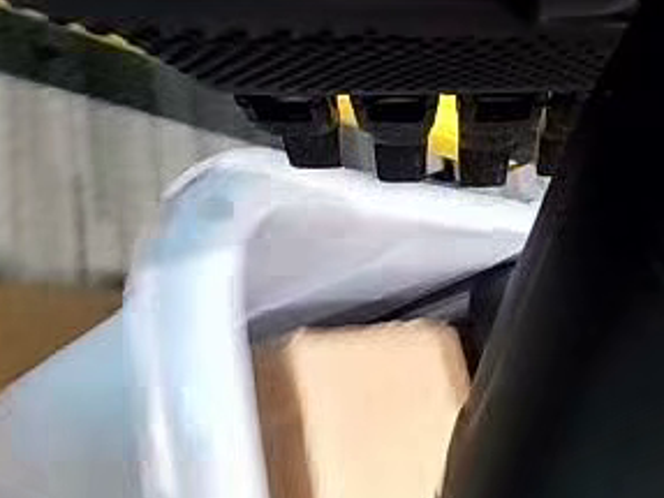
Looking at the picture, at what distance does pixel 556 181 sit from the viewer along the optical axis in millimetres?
77

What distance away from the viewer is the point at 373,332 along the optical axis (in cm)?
46.6

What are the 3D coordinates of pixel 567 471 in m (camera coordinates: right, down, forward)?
(0.029, 0.027, 0.083)

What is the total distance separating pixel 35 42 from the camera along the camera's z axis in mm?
760

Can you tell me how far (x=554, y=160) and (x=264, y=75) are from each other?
0.182 ft

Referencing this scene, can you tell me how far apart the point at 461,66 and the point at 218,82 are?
0.104 feet

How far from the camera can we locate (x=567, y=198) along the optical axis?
0.074 meters

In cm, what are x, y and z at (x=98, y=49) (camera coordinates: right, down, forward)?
(-24.7, -21.7, 80.8)

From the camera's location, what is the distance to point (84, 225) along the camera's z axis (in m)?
0.753

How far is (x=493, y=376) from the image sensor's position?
0.091m

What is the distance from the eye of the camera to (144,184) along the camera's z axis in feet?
2.669

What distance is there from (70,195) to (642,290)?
74.5 cm

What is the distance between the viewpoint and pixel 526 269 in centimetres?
8.3

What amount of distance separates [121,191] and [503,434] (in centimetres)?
74.9

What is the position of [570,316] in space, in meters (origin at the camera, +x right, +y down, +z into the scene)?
(0.027, 0.008, 0.075)

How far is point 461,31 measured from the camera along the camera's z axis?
73 millimetres
